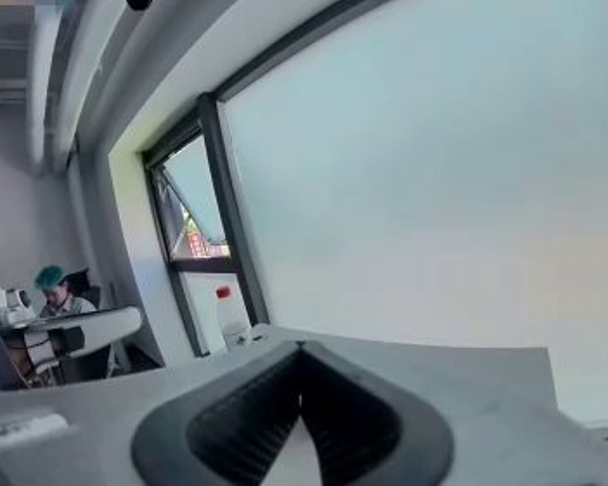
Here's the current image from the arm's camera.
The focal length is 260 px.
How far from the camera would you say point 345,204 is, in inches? 38.4 in from the camera.
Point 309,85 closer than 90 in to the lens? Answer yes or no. Yes
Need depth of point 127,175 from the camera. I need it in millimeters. Maybe 1626 mm.
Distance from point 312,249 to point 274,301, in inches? 16.3 in or so.
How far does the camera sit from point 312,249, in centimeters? It's about 112.8 cm away.
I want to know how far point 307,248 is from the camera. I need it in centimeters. Roughly 114.3 cm.
